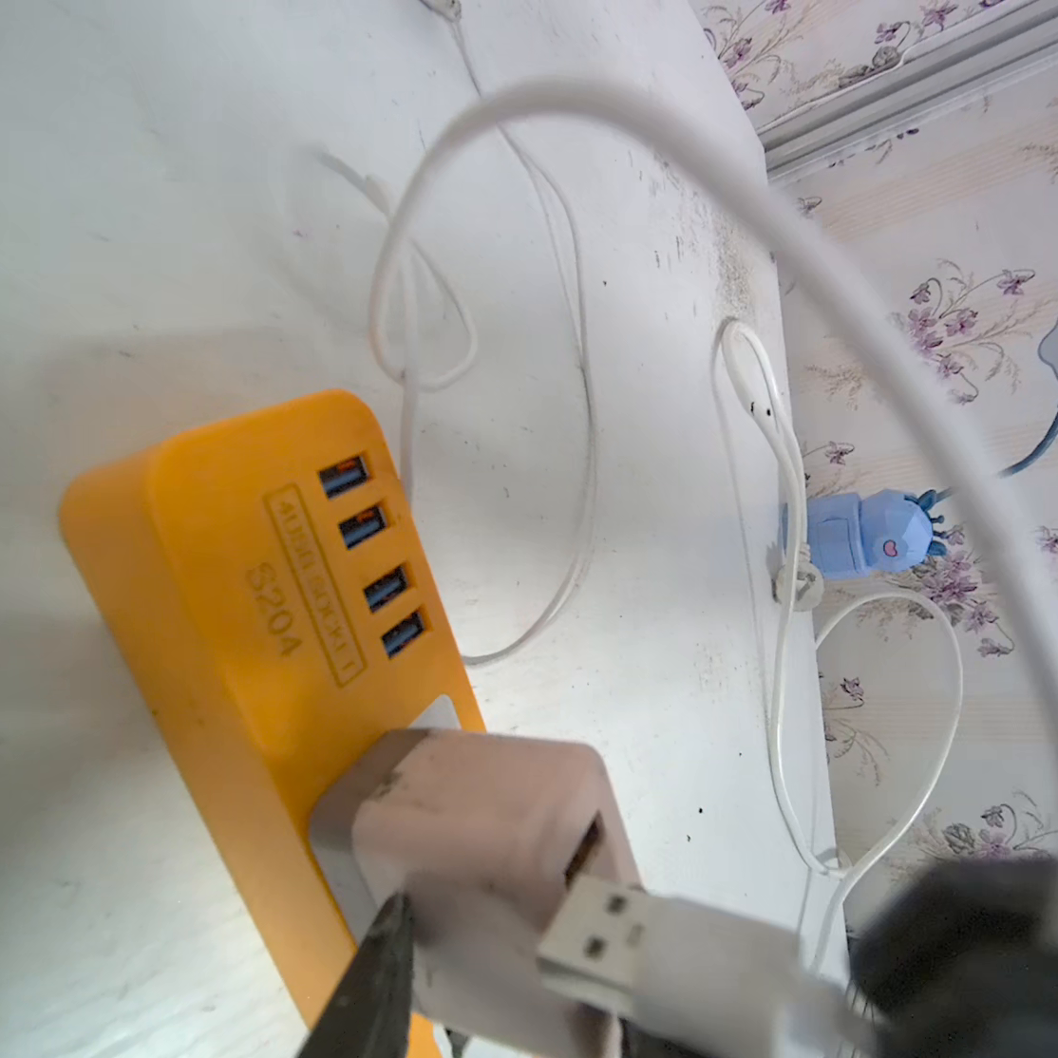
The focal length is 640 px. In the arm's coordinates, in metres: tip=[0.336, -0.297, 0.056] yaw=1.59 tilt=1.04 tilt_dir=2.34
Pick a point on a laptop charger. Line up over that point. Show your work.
Laptop charger: at (482, 839)
Where the gripper would land: (282, 852)
Gap right in the picture ≈ -0.013 m, after correcting for the viewing angle (in raw pixels, the point is right of the landing spot)
Gap up in the picture ≈ 0.014 m
Picture right, in the arm's axes = (cos(yaw), sin(yaw)) = (cos(1.59), sin(1.59)) = (-0.019, 1.000)
Picture up, in the arm's axes = (-sin(yaw), cos(yaw)) = (-1.000, -0.019)
Move = gap right * picture right + gap up * picture up = -0.013 * (-0.019, 1.000) + 0.014 * (-1.000, -0.019) = (-0.014, -0.013) m
Target = tip + move = (0.336, -0.297) + (-0.014, -0.013) = (0.322, -0.310) m
Distance to move = sqrt((-0.014)^2 + (-0.013)^2) = 0.019 m
Lined up before moving (within 0.02 m)? 0.019 < 0.02, so yes
